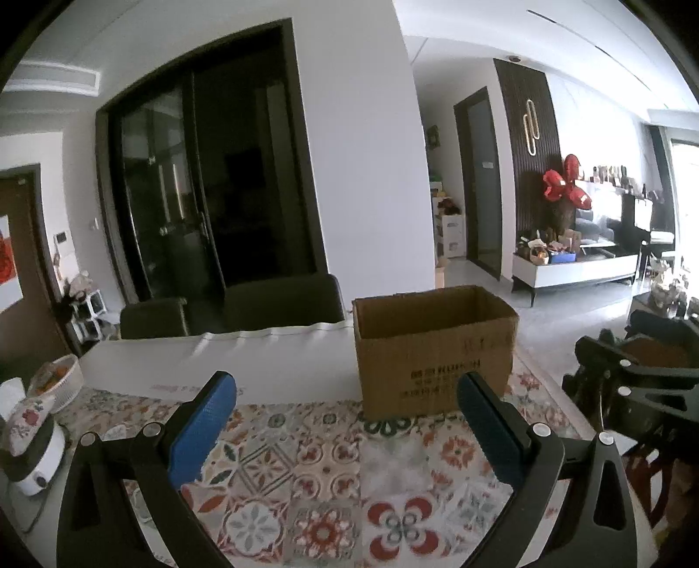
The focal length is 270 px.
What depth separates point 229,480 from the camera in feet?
0.964

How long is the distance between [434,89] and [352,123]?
256.3 cm

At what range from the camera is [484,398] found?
0.278 ft

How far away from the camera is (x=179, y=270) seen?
5.122 feet

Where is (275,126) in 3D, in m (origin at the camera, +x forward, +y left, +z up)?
(1.302, 0.417, 0.996)

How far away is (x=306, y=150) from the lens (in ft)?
3.933

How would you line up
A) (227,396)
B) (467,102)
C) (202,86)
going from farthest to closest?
(467,102), (202,86), (227,396)

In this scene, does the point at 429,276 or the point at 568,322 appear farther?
the point at 568,322

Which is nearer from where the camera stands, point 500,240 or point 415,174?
point 415,174

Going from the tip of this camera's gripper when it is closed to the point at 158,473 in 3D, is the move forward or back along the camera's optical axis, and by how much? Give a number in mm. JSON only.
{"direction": "back", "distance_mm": 84}

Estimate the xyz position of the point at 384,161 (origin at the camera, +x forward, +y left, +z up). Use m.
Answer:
(1.232, -0.192, 0.685)

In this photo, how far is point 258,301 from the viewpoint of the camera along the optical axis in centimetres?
76.5

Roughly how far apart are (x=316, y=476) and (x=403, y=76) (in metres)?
1.616

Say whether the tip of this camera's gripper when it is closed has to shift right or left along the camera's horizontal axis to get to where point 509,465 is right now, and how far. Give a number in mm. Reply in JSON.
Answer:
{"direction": "right", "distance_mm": 51}

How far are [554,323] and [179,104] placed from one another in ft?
10.195

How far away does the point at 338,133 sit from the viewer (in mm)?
1168

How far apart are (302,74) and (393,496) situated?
5.289 ft

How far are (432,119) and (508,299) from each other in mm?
3016

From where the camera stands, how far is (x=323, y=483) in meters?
0.290

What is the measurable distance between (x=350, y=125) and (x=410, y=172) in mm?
395

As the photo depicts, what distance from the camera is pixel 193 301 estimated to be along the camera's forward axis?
1658 mm

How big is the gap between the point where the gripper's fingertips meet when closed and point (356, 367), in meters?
0.407

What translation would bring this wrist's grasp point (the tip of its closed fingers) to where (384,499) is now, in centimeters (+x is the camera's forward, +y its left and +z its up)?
(12.7, -4.6, -21.2)

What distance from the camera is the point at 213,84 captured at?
1.125 m

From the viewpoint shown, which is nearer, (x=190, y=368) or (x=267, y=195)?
(x=190, y=368)

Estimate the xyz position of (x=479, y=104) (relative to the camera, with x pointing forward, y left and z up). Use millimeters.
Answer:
(2142, -1487, 2149)

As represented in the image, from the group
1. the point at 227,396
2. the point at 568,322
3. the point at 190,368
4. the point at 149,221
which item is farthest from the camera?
the point at 568,322
